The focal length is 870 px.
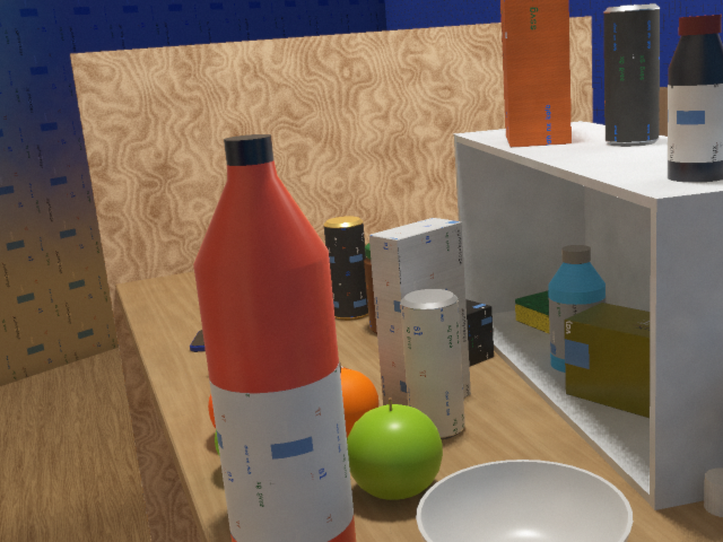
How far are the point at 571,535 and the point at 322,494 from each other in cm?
18.6

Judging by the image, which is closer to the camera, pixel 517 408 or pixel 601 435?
pixel 601 435

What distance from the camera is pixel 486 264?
110.6 cm

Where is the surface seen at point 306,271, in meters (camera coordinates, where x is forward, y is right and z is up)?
(0.544, -0.034, 0.000)

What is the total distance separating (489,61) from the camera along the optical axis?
5.276 ft

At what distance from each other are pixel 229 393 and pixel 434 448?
20.3cm

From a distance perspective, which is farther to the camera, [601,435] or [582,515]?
[601,435]

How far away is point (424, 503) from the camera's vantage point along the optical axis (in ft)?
1.999

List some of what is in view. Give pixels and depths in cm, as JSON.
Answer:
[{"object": "can", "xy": [347, 267], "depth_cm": 115.0}]

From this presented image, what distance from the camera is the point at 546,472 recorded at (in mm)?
647

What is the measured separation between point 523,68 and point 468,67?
0.731 meters

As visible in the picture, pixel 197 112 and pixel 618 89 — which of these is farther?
pixel 197 112

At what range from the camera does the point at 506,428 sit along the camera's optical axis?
2.682 ft

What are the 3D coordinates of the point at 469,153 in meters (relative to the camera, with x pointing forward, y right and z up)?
(1.066, 0.133, 0.146)

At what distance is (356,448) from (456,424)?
148mm

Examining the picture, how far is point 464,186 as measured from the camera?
42.34 inches

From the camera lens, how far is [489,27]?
1.593m

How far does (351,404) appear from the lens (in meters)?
0.797
